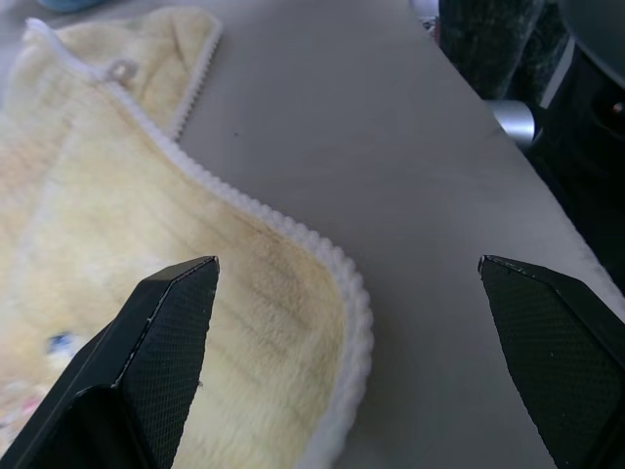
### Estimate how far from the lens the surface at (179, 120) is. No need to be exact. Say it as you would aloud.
Nine inches

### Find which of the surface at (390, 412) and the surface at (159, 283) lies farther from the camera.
The surface at (390, 412)

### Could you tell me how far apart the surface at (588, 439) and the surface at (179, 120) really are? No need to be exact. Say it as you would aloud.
Nine inches

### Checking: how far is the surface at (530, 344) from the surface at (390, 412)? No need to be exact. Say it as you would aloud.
Two inches

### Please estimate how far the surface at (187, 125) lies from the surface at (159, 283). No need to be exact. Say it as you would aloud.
Seven inches

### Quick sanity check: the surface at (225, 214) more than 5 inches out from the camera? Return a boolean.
True

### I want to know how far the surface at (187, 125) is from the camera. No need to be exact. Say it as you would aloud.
Nine inches

